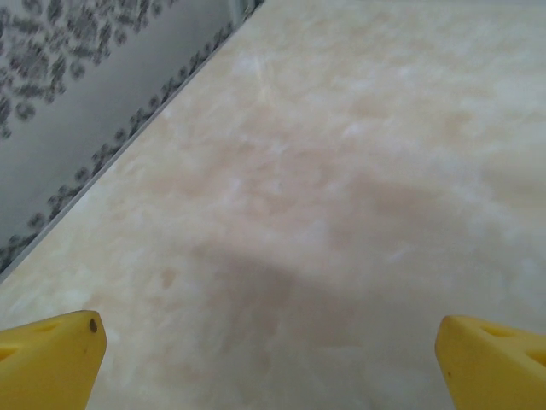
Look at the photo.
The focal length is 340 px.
The point at (113,190) is how far from the camera?
=> About 25.7 cm.
is the point at (258,332) more distant from the lens than the point at (271,110)
(yes/no)
=> No.
Could you work out the distance between the point at (519,43) and the point at (113,190)?
=> About 35.7 cm.
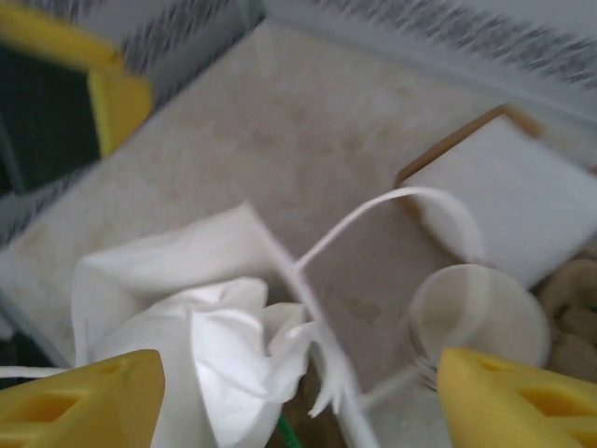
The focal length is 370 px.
The point at (531,267) is how far from the camera?
=> About 41.1 cm.
is the point at (58,359) more distant from the lens than the point at (90,416)
(yes/no)
=> Yes.
Could you work out the distance between the point at (90,416) and the point at (532,38)?
=> About 69.0 cm.
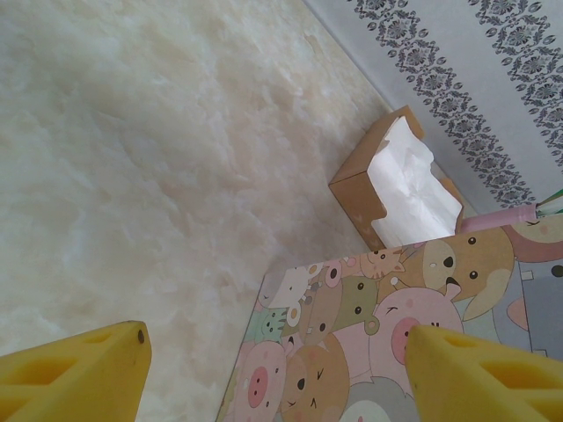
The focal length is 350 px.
The point at (513,192) is how far from the camera?
=> About 76.5 cm.
is the point at (386,150) more distant from the lens than the point at (468,325)
(yes/no)
=> Yes.
Could you work out the distance between the point at (486,152) and the point at (325,80)?
=> About 41.6 cm.
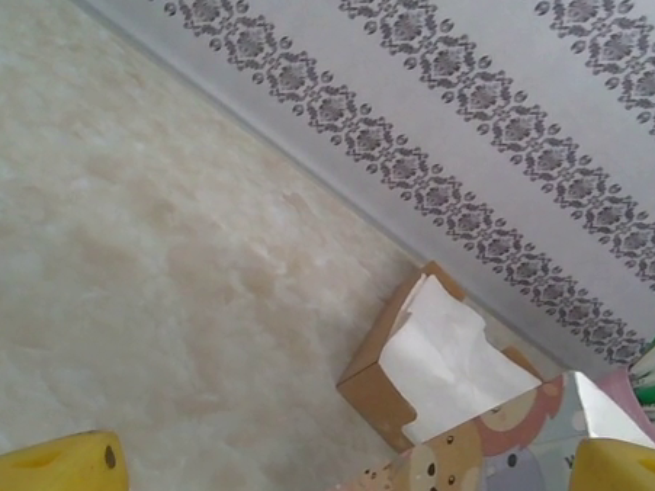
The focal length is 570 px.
The point at (224,70) is how far from the camera?
=> About 67.8 cm.
is the point at (134,343) more distant from the lens than the point at (555,256)
(yes/no)
=> No.
Could you work out the distance between the point at (555,256) and the point at (224,70)?
=> About 49.9 cm.
